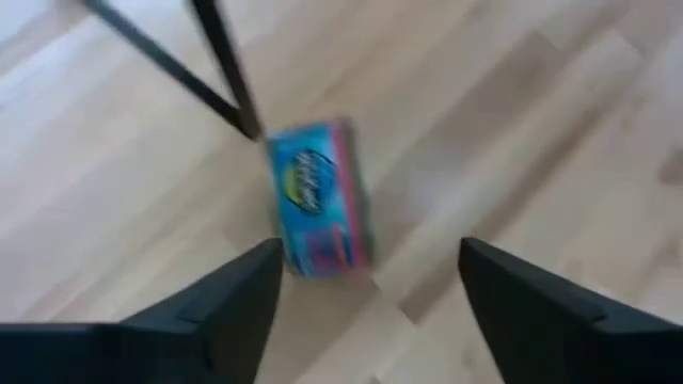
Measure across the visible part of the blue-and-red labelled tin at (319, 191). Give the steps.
True span ≈ 7.5 cm
Edges: (310, 124), (332, 275)
Apparent span = √((332 − 310)² + (275 − 124)²) = 153 px
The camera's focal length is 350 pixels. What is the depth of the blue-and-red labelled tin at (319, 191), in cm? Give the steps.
Distance from the camera = focal length × true span ÷ apparent span = 350 × 7.5 ÷ 153 = 17.2 cm
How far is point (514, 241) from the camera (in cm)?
23.8
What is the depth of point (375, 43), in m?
0.256
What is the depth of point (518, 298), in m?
0.077
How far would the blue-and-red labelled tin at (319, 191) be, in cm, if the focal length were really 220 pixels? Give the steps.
Distance from the camera = focal length × true span ÷ apparent span = 220 × 7.5 ÷ 153 = 10.8 cm
